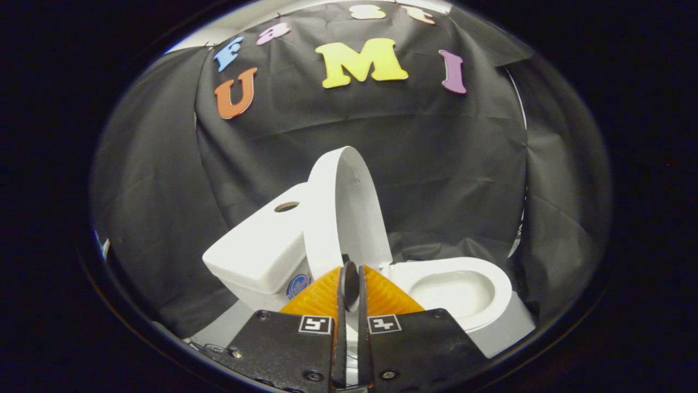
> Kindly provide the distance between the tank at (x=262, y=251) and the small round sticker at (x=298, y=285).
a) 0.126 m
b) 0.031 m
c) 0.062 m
c)
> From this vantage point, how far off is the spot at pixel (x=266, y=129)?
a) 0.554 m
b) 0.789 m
b)
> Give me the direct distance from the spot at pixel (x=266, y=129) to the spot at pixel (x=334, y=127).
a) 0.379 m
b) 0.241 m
a)
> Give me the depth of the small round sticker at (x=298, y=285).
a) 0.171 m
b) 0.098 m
a)
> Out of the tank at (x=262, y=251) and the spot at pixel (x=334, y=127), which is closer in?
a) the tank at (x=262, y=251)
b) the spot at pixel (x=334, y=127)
a)
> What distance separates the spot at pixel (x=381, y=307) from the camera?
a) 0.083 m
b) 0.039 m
a)
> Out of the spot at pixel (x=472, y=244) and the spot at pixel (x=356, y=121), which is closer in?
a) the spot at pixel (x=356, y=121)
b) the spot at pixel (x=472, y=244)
a)
